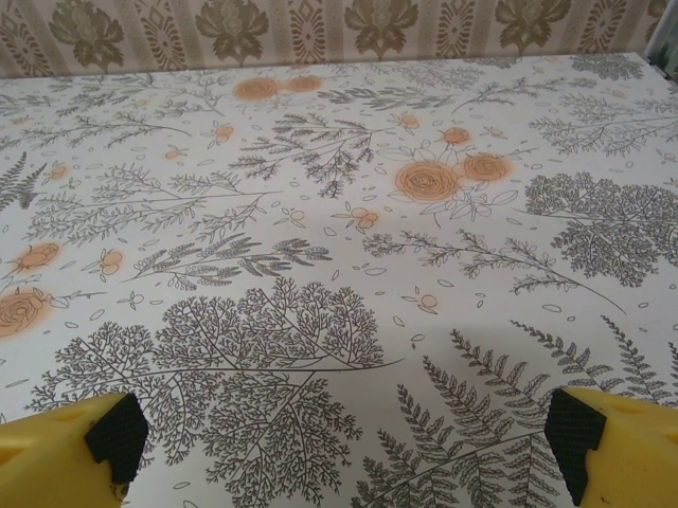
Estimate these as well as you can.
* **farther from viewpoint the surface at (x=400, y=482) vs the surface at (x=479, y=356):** surface at (x=479, y=356)
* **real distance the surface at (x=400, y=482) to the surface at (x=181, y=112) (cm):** 30.8
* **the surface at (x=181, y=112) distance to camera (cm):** 33.3
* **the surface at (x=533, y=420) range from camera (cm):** 16.6
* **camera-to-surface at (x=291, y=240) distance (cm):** 23.6
